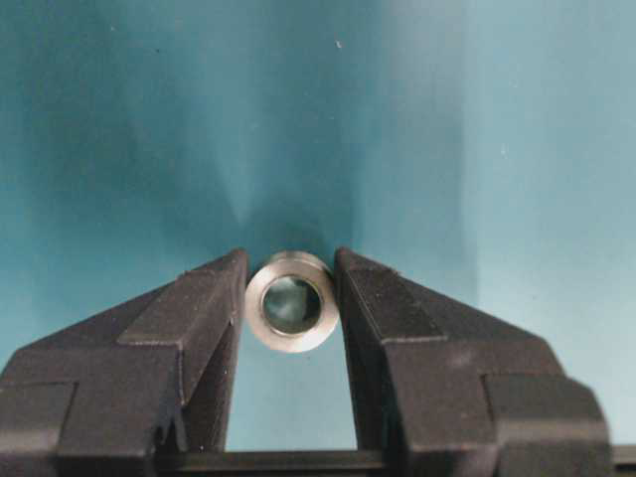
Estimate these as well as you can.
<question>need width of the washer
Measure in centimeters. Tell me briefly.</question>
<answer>I'd put it at 2.2 cm.</answer>
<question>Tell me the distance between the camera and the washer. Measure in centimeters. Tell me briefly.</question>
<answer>I'd estimate 15.8 cm.</answer>
